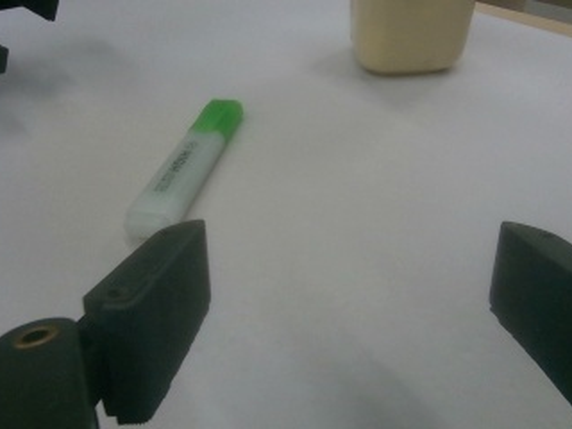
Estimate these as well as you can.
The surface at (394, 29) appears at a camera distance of 27.4 centimeters.
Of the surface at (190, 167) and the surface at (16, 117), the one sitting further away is the surface at (16, 117).
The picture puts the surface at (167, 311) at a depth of 7.7 centimeters.
